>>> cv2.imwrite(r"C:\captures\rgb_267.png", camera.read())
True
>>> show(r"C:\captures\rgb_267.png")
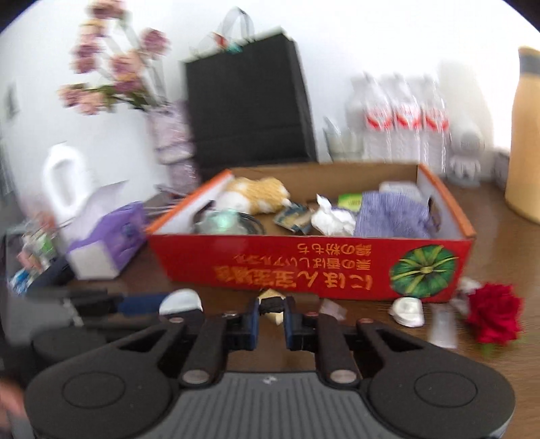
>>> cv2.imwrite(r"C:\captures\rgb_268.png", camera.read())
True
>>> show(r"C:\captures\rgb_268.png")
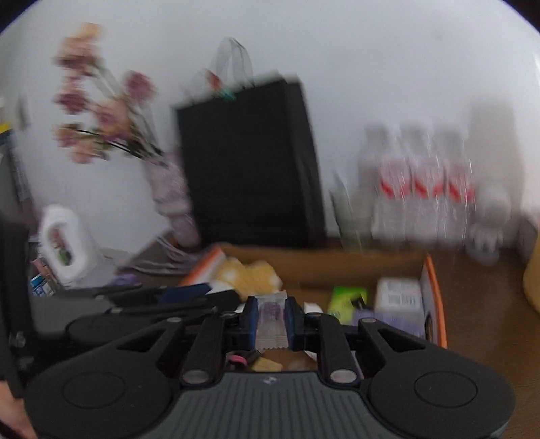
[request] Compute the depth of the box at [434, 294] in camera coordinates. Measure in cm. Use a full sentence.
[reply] Measured from the camera, the box at [434, 294] is 24.0 centimeters away.
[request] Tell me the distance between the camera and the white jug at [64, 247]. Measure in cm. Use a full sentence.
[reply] The camera sees the white jug at [64, 247] at a depth of 39.2 centimeters.
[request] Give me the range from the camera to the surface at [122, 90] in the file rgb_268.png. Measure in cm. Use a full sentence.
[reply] The surface at [122, 90] in the file rgb_268.png sits 34.8 centimeters from the camera.
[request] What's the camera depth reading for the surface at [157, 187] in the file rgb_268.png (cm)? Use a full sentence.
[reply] The scene depth at the surface at [157, 187] in the file rgb_268.png is 52.1 centimeters.
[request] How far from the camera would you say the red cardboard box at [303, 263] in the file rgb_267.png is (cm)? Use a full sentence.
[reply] The red cardboard box at [303, 263] in the file rgb_267.png is at a depth of 21.3 centimeters.
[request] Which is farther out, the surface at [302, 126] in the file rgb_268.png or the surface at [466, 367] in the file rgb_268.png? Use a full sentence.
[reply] Ranking the surface at [302, 126] in the file rgb_268.png and the surface at [466, 367] in the file rgb_268.png by depth, the farther comes out as the surface at [302, 126] in the file rgb_268.png.
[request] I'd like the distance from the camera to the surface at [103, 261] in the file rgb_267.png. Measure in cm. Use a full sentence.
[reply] Measured from the camera, the surface at [103, 261] in the file rgb_267.png is 30.8 centimeters away.
